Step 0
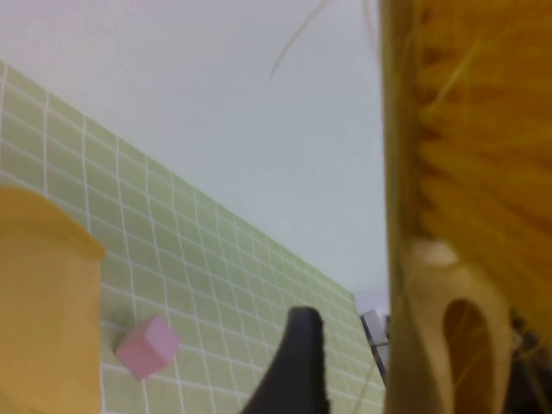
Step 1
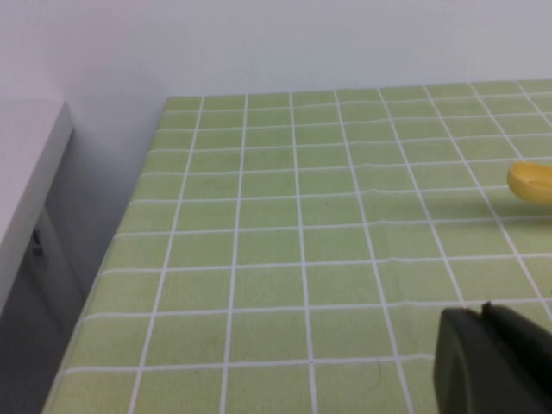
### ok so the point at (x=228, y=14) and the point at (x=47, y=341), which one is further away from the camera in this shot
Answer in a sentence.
The point at (x=47, y=341) is deeper.

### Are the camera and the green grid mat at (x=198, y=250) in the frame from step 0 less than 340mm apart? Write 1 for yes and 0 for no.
0

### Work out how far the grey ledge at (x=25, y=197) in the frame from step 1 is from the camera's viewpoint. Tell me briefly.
Around 456mm.

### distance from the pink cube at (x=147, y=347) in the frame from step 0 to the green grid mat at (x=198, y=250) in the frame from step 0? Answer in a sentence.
My estimate is 233mm.

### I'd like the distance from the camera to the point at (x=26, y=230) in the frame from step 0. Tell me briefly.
Maybe 429mm.

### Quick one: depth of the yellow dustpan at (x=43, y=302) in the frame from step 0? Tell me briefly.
Estimated at 405mm.

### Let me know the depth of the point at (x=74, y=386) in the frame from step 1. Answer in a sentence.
It's 297mm away.

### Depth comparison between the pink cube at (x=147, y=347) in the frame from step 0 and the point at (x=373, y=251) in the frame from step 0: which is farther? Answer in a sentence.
The farther one is the point at (x=373, y=251) in the frame from step 0.

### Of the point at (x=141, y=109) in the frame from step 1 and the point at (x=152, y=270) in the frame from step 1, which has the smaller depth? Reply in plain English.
Looks like the point at (x=152, y=270) in the frame from step 1.

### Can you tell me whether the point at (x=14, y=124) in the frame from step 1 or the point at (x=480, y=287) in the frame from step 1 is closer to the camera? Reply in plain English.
The point at (x=480, y=287) in the frame from step 1, I think.

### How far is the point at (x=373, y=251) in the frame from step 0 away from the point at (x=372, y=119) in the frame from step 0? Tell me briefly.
Around 365mm, point to point.

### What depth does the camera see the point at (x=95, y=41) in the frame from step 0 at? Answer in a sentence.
I'd say 536mm.

